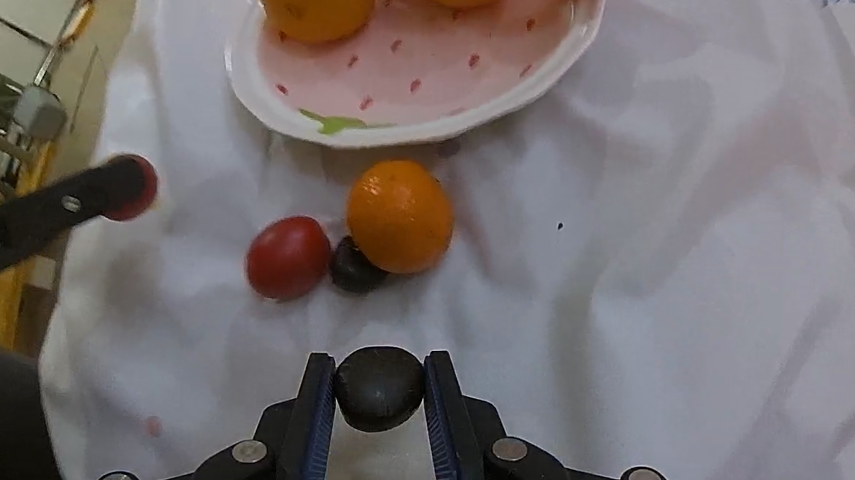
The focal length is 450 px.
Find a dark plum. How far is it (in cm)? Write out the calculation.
Location: (379, 388)
Opposite edges: (379, 346), (379, 432)
Span in pixels = 432 - 346 = 86 px
Actual span ≈ 2.3 cm
Distance from the camera = focal length * actual span / span in pixels = 450 * 2.3 / 86 = 12.0 cm
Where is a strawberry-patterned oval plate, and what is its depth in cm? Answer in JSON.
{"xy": [418, 80], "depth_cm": 20.5}
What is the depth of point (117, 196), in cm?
15.5
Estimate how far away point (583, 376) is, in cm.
13.2
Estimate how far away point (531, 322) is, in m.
0.154
